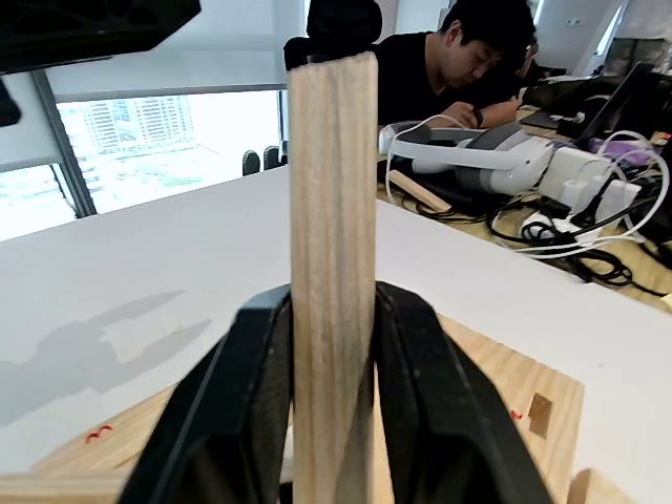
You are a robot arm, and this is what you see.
> Q: distance between the surface at (156, 322) and the surface at (658, 416) (millimetres)?
around 441 millimetres
> If you measured straight from the surface at (605, 231) to the surface at (607, 106) with a ruler, what would you get (millimetres)?
around 405 millimetres
> Please report the distance between the lens and the surface at (658, 416). Use millimetres.
around 252 millimetres
> does the surface at (607, 106) sit further than 2000 millimetres away from the lens
Answer yes or no.
no
